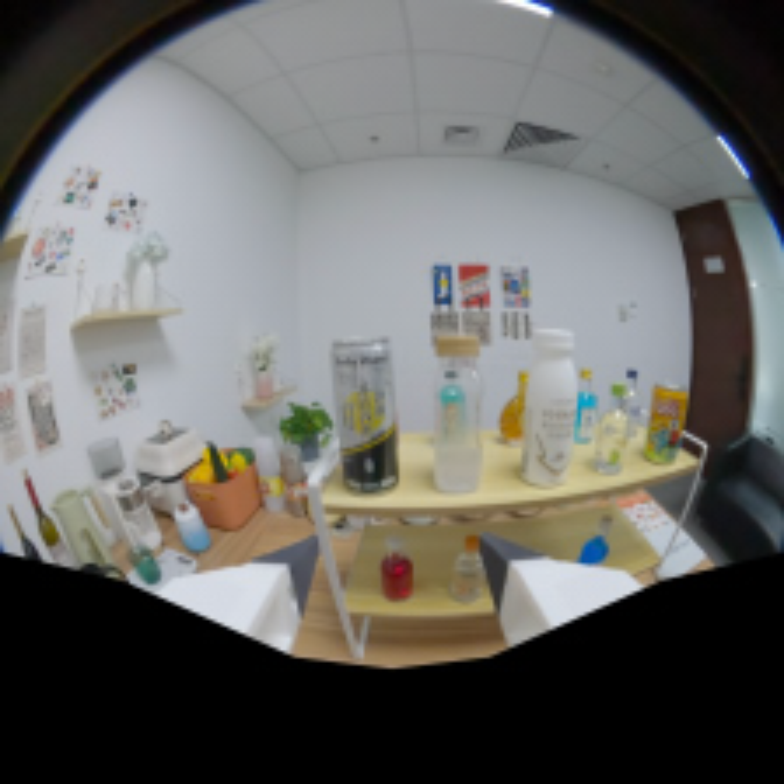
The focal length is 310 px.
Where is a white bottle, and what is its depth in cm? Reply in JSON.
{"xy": [551, 411], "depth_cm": 24.7}
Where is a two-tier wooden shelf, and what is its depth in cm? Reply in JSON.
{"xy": [509, 495], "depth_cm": 26.0}
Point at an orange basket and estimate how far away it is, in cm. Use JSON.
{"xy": [225, 491], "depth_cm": 64.3}
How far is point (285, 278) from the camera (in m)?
1.833
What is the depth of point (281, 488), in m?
0.774
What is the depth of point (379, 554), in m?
0.417
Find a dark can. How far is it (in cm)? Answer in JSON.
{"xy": [365, 418], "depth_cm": 25.9}
